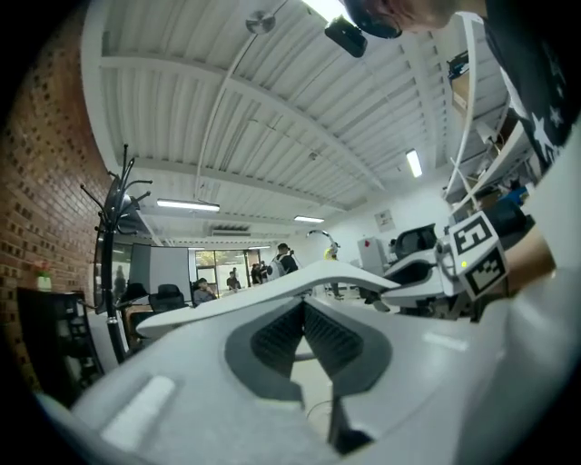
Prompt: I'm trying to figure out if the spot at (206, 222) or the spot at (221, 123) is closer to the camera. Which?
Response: the spot at (221, 123)

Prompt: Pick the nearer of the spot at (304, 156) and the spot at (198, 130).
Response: the spot at (198, 130)

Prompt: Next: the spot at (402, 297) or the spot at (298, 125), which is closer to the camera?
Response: the spot at (402, 297)

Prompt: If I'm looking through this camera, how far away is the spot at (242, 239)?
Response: 4.53m

